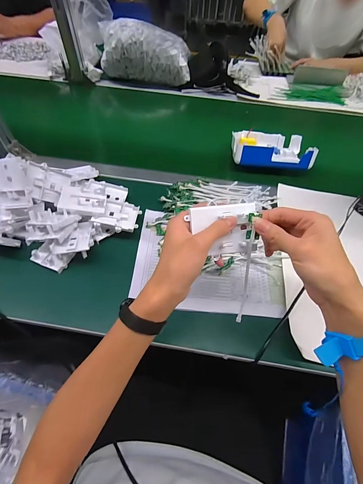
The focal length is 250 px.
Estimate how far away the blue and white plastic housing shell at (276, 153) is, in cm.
64.0
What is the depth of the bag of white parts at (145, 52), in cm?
84.6
